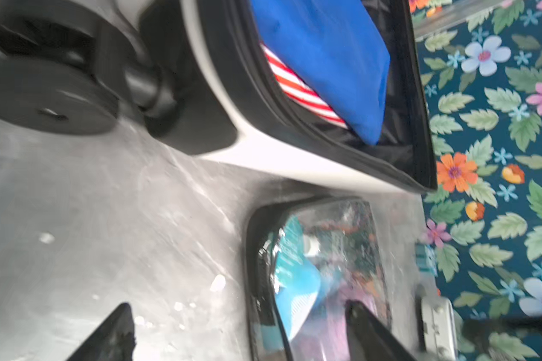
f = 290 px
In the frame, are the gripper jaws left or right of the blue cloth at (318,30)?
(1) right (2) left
2
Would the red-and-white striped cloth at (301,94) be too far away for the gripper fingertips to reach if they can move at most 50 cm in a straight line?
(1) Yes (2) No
2
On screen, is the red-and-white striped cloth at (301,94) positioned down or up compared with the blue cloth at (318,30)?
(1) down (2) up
1
